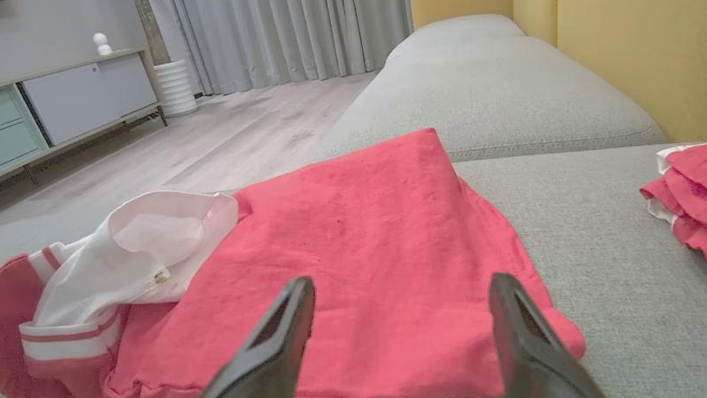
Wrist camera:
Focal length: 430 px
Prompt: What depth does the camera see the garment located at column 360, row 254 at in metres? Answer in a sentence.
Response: The distance between the lens and the garment located at column 360, row 254 is 0.26 metres.

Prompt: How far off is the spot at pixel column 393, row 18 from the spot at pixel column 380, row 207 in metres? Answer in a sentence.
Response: The spot at pixel column 380, row 207 and the spot at pixel column 393, row 18 are 3.60 metres apart.

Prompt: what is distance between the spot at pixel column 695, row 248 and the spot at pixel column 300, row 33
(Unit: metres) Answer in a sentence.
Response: As the crow flies, the spot at pixel column 695, row 248 to the spot at pixel column 300, row 33 is 3.86 metres.

